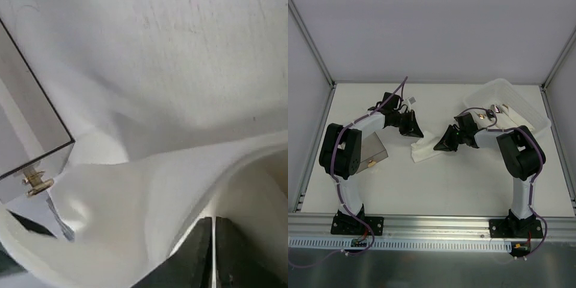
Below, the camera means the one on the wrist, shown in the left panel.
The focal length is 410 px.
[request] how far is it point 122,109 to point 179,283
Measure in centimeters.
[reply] 15.1 centimeters
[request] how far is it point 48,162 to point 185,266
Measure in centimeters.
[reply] 28.0 centimeters
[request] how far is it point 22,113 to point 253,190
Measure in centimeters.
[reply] 26.6 centimeters
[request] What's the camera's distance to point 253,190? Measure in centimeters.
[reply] 13.1 centimeters
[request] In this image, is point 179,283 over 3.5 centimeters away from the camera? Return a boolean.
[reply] true
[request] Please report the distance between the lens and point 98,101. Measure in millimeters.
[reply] 253 millimeters
